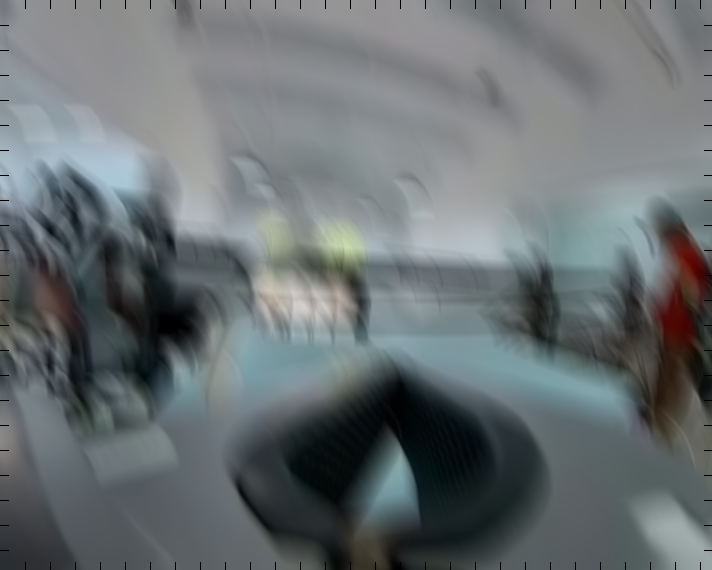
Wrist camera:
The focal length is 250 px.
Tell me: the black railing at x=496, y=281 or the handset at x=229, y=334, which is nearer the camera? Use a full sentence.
Between the black railing at x=496, y=281 and the handset at x=229, y=334, the one closer to the camera is the handset.

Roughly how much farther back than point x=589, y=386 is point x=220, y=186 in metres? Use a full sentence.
The depth gap between point x=589, y=386 and the farther point x=220, y=186 is 5.37 m.

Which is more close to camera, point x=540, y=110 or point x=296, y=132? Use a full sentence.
Between point x=296, y=132 and point x=540, y=110, the nearer to the camera turns out to be point x=540, y=110.

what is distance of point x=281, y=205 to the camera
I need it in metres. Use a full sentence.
Point x=281, y=205 appears at a camera distance of 6.52 m.

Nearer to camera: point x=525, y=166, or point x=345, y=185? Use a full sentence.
Of point x=525, y=166 and point x=345, y=185, the camera is closer to point x=525, y=166.

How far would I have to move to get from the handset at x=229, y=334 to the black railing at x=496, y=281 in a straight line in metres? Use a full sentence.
The Euclidean distance from the handset at x=229, y=334 to the black railing at x=496, y=281 measures 1.46 m.

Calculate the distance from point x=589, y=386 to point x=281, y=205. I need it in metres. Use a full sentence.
Between point x=589, y=386 and point x=281, y=205, the distance is 6.94 m.

